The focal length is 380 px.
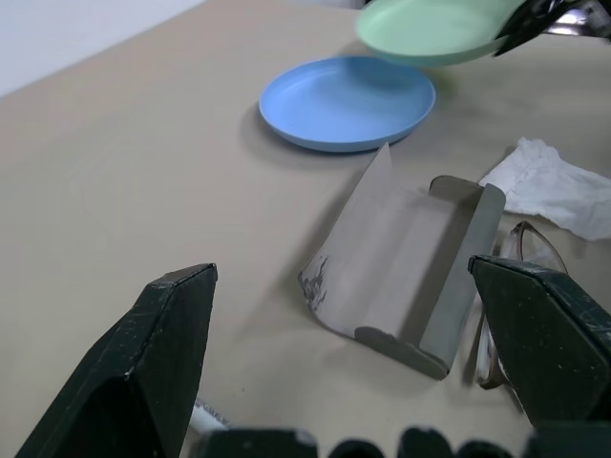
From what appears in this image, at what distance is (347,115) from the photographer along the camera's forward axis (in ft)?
1.27

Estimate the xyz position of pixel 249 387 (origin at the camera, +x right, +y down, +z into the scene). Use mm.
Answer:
(-32, 90, 213)

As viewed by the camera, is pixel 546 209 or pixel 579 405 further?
pixel 546 209

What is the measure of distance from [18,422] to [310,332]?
0.561ft

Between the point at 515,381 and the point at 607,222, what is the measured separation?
25.9cm

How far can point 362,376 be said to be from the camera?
0.21 m

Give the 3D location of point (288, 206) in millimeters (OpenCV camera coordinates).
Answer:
(-13, -19, 311)

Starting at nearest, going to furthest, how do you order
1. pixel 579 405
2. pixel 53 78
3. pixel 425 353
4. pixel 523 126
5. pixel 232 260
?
pixel 579 405 → pixel 425 353 → pixel 232 260 → pixel 523 126 → pixel 53 78

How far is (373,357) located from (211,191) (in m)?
0.20

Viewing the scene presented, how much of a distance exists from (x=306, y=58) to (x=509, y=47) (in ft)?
0.81

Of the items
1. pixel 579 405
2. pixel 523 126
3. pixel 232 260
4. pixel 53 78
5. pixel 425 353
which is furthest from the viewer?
pixel 53 78

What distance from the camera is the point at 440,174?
1.056 ft

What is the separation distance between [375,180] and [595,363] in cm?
23.5

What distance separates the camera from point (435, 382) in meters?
0.21

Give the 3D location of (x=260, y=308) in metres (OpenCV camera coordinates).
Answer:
(-0.030, 0.052, 0.249)

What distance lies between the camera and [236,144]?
1.223ft

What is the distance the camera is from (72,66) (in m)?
0.54

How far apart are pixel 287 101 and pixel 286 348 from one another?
28.4cm

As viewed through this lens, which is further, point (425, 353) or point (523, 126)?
point (523, 126)

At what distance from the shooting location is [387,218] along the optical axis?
0.29 meters

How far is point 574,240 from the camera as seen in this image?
26.5 cm

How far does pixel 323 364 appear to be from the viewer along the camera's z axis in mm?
221

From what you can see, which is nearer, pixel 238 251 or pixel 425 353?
pixel 425 353
